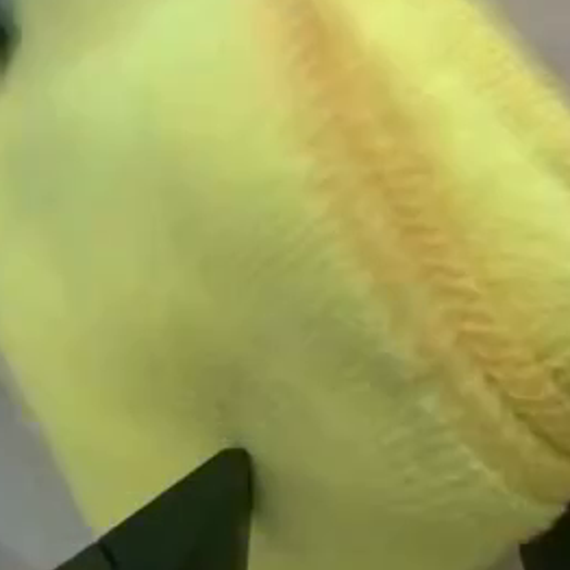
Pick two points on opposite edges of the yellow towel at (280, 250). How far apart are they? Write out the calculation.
True span ≈ 10.7 cm
Edges: (55, 449), (514, 44)
Span in the image = √((514 − 55)² + (449 − 44)²) = 612 px
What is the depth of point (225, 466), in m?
0.095
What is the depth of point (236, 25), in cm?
10.2
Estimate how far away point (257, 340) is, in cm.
10.5
